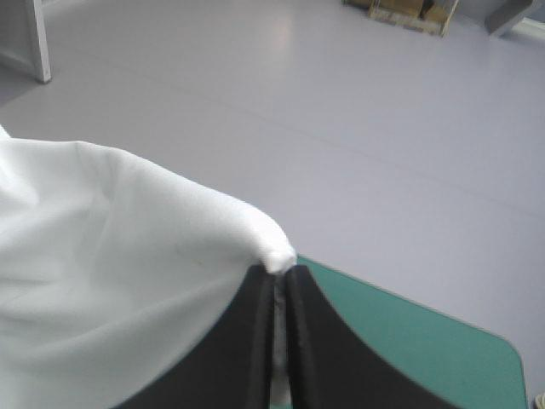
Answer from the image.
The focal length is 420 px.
Measured from the camera, the spot at pixel column 318, row 80 is 3.15 m away.
A string stretched from the spot at pixel column 404, row 174 to the spot at pixel column 177, row 100 would measure 1.42 m.
Looking through the camera, the spot at pixel column 152, row 20 is about 3.33 m away.
Between the spot at pixel column 295, row 241 and the spot at pixel column 352, row 256, the distance is 0.26 m.
The distance between the camera and the spot at pixel column 404, row 174 comes out to 2.45 m.
Measured from the camera, the spot at pixel column 177, row 100 is 2.57 m away.
The spot at pixel column 223, row 57 lies at a distance from the spot at pixel column 318, row 80 of about 0.72 m.
